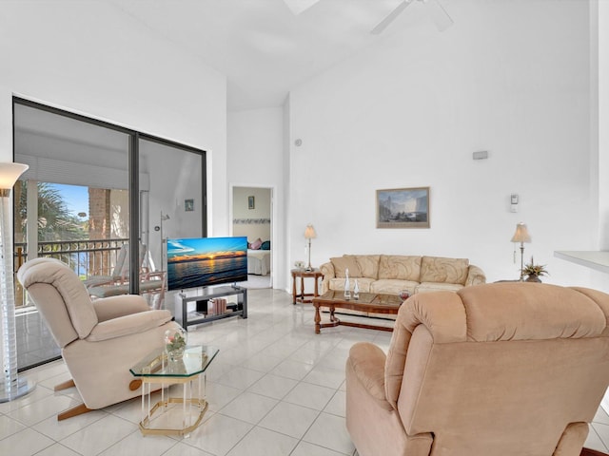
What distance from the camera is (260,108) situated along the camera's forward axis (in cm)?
686

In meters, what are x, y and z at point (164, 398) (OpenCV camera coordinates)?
(-1.07, 1.31, 2.46)

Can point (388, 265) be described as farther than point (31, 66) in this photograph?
Yes

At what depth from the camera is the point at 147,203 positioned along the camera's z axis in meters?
4.26

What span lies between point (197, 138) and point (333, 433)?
14.2 feet

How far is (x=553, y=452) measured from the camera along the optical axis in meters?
1.32

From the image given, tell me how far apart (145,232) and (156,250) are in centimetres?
32

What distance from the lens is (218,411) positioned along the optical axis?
2.29 meters

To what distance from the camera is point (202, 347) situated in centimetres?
241

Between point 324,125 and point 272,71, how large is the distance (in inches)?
52.0

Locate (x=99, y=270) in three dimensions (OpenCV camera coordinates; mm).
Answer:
(-2349, 485, 3686)

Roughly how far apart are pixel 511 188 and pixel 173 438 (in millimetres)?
5228

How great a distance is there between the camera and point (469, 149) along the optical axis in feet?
16.8

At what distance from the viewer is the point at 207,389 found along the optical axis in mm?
2615

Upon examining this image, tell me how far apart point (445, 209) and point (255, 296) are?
3689 millimetres

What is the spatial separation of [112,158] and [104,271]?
134 centimetres

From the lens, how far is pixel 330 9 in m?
4.59

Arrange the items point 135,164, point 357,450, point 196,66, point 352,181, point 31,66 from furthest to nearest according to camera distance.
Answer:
point 352,181
point 196,66
point 135,164
point 31,66
point 357,450

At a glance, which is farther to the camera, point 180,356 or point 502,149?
point 502,149

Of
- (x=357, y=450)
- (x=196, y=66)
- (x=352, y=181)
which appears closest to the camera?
(x=357, y=450)

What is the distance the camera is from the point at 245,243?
15.9 ft

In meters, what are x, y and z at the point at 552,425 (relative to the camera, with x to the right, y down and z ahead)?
(0.96, 0.76, 1.25)
